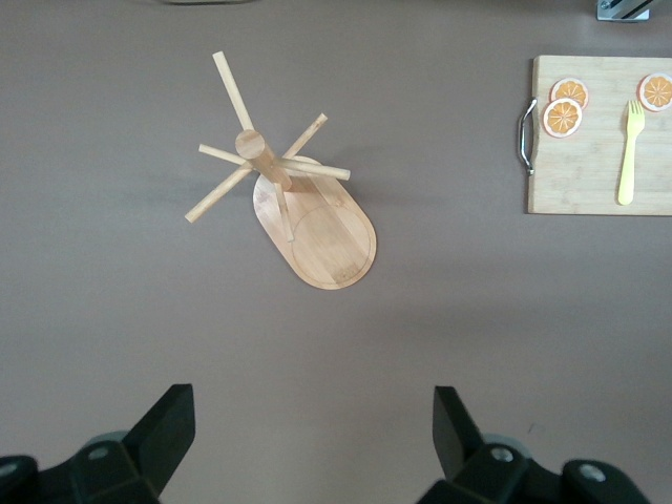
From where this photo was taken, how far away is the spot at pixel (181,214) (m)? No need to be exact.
0.62 m from the camera.
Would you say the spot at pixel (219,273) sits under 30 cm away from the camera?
Nope
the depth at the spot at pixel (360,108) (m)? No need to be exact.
It's about 0.62 m away.
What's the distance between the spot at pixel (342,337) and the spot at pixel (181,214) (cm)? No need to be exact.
About 31 cm, straight-line.
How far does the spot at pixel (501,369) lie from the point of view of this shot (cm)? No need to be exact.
Estimated at 66 cm.
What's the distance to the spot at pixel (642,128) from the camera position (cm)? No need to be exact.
It's roughly 62 cm from the lens.
